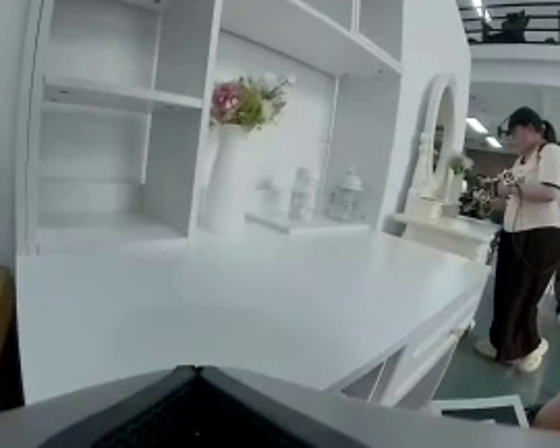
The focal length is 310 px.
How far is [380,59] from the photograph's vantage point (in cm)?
84.2

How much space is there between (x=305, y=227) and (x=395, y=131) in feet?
1.460

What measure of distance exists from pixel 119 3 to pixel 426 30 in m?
1.730

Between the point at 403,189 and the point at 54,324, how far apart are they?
175.5 cm

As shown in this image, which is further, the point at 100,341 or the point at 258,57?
the point at 258,57

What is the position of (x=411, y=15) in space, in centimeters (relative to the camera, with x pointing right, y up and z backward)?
(73.1, 105.2, -147.2)

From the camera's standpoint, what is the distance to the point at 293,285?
1.491 ft

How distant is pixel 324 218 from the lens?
3.336ft

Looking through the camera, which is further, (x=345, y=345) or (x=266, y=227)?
(x=266, y=227)

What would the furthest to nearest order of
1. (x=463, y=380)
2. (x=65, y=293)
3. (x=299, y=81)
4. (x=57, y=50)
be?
(x=463, y=380), (x=299, y=81), (x=57, y=50), (x=65, y=293)

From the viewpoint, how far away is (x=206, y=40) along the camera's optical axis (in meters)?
0.477

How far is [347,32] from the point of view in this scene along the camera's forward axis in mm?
710

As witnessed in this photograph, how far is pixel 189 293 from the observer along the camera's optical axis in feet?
1.174

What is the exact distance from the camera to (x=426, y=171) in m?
1.729

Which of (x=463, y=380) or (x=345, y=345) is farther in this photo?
(x=463, y=380)

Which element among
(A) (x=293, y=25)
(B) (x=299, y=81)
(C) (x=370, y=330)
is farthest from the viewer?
(B) (x=299, y=81)

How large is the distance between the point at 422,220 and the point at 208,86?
1.352m

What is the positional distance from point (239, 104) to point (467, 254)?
4.249ft

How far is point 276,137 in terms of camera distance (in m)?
0.965

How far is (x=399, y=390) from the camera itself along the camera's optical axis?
0.461 m

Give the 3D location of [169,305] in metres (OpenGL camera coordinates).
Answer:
(-0.117, -0.090, -0.317)

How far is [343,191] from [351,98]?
0.336 m

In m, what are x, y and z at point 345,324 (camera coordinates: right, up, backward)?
(0.079, -0.116, -0.366)
